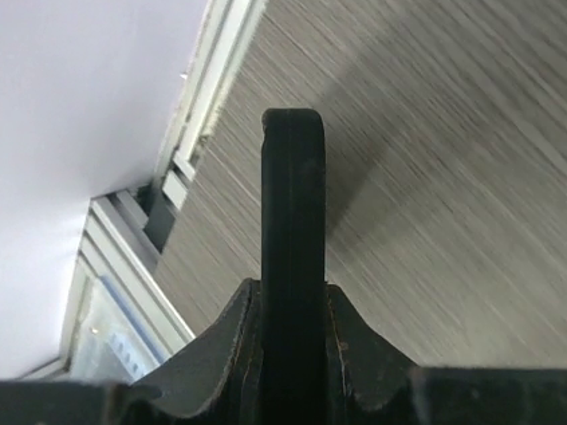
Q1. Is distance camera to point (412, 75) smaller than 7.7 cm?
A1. No.

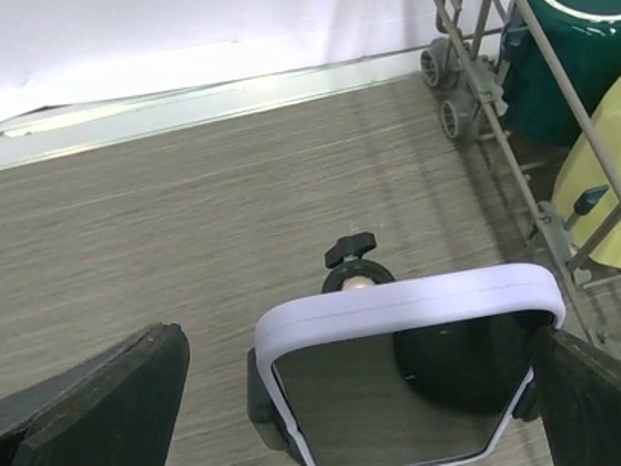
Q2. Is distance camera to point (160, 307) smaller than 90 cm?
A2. Yes.

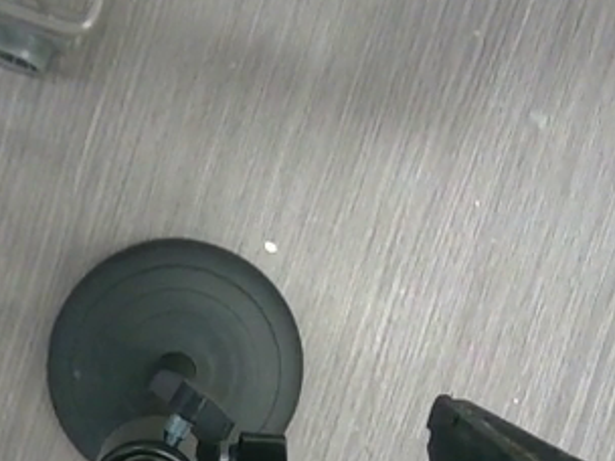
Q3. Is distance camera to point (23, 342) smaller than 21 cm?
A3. No.

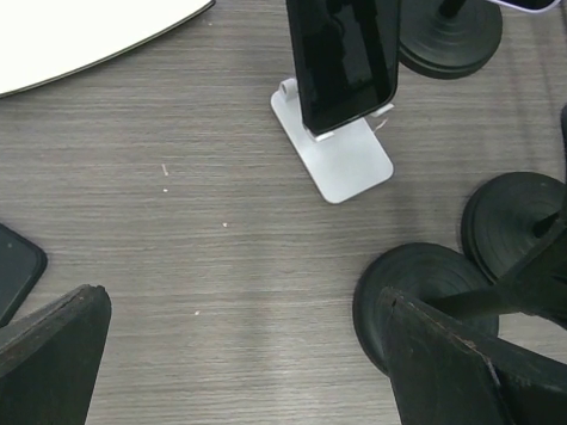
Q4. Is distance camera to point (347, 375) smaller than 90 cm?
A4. Yes.

